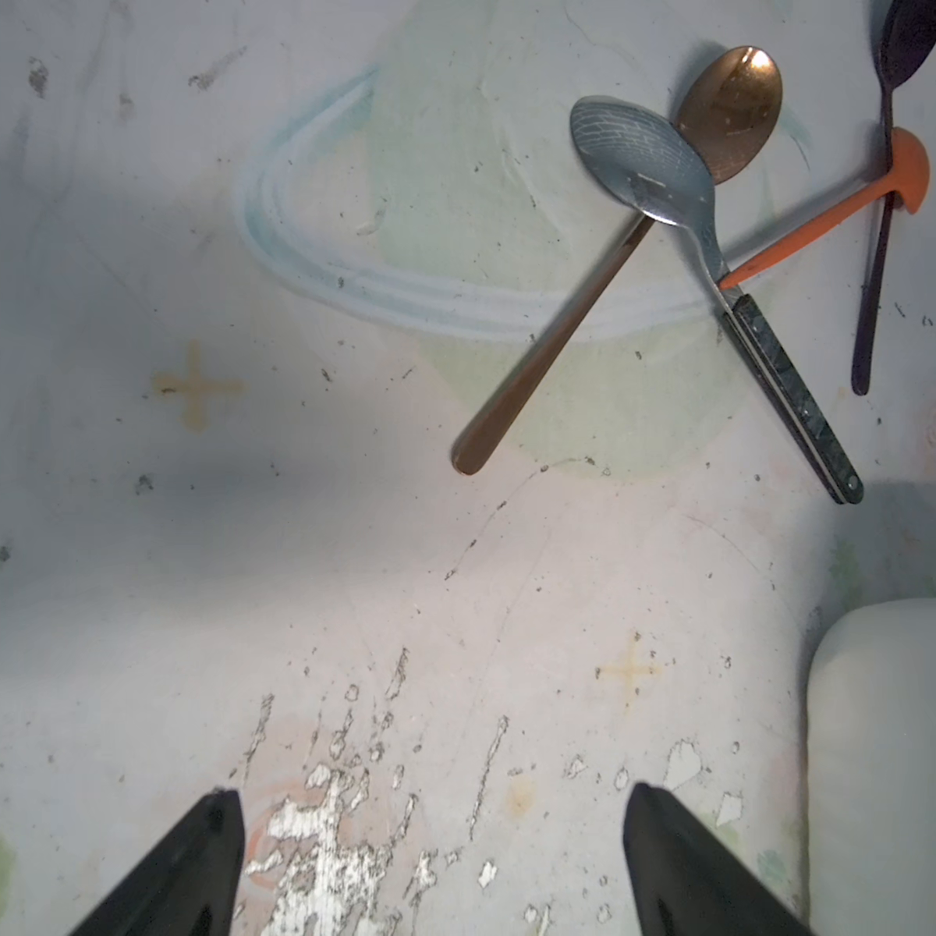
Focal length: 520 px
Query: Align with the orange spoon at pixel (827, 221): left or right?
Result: right
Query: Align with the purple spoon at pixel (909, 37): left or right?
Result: right
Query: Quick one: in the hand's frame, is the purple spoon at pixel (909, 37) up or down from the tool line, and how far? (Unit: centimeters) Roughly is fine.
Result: 16 up
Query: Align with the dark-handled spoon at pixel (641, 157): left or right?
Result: right
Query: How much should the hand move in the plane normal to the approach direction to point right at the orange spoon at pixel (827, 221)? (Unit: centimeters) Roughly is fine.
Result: 18 right, then 8 up
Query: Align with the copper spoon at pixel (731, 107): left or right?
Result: right
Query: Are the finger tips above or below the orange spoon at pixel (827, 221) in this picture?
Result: Below.
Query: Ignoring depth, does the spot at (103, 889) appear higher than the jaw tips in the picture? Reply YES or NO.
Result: NO.
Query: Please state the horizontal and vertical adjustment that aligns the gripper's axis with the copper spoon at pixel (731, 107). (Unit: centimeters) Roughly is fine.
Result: 12 right, then 12 up
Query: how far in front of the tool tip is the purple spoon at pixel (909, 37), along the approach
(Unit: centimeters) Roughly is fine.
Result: 27
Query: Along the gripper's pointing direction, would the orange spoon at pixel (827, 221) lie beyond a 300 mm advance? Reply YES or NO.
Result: NO.
